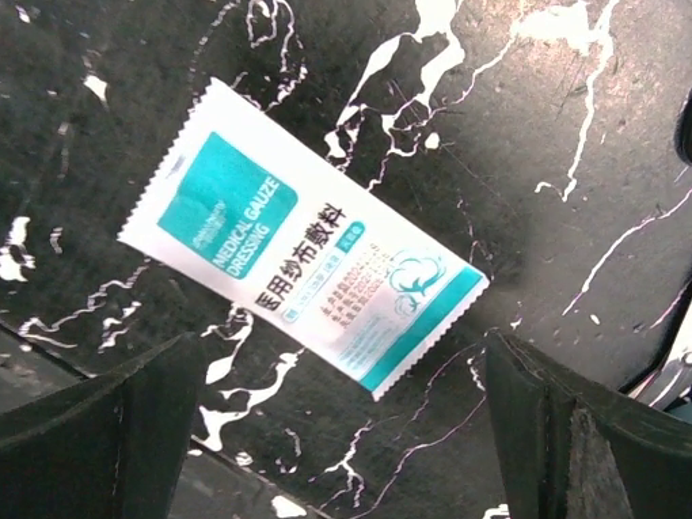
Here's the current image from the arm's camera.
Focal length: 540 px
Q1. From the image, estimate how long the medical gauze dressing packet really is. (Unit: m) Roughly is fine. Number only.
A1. 0.10

